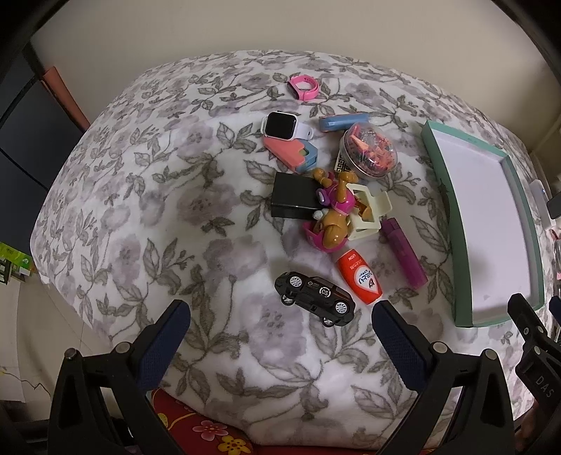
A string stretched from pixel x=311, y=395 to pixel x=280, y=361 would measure 4.7cm.
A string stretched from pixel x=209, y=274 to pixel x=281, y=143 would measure 17.1cm.
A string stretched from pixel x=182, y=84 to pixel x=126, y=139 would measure 18.6cm.
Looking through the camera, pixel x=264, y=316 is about 19.5cm away.
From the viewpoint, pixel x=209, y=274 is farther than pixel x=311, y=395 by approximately 4.9cm.
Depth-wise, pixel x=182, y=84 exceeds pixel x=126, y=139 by 5.0cm.
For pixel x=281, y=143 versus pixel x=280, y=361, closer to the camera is pixel x=280, y=361.
